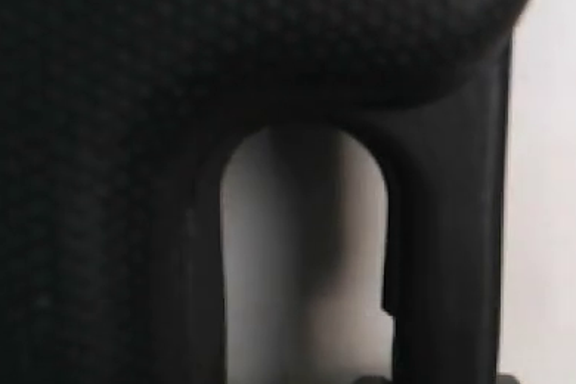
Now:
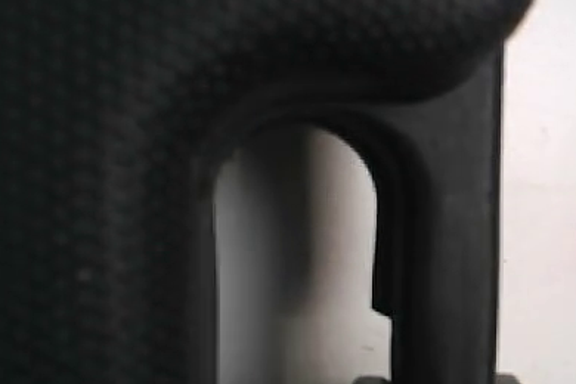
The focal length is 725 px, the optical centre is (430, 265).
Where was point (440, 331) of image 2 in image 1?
moved
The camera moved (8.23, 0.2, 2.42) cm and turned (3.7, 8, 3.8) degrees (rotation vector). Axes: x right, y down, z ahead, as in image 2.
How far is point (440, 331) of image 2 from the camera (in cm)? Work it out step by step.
Match in image 1: it moved, so can't triangulate
Estimated depth ≈ 9.3 cm
